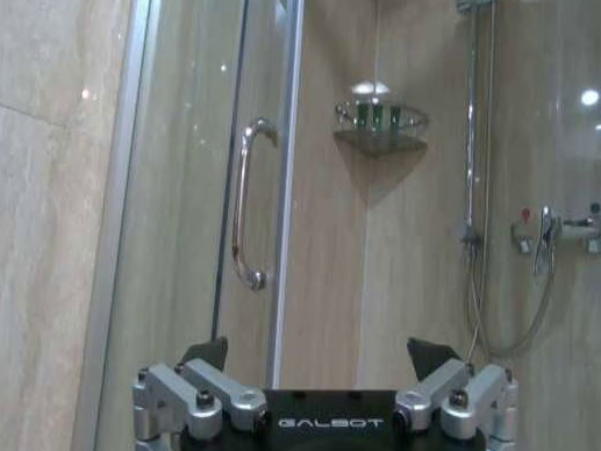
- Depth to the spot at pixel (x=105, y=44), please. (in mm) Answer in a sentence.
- From the lens, the spot at pixel (x=105, y=44) is about 742 mm away.
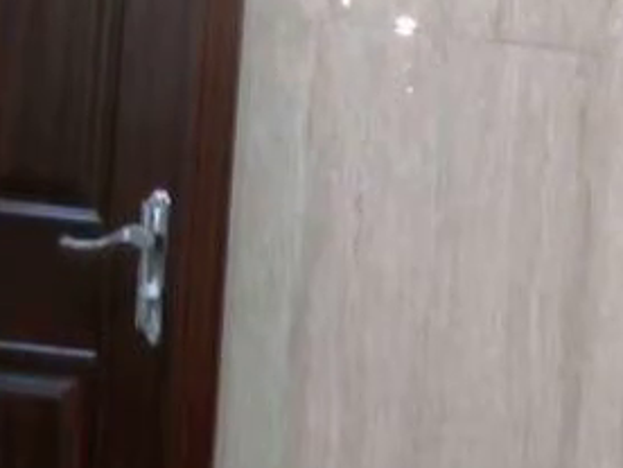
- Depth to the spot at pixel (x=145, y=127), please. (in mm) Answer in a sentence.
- From the lens, the spot at pixel (x=145, y=127) is about 1006 mm away.
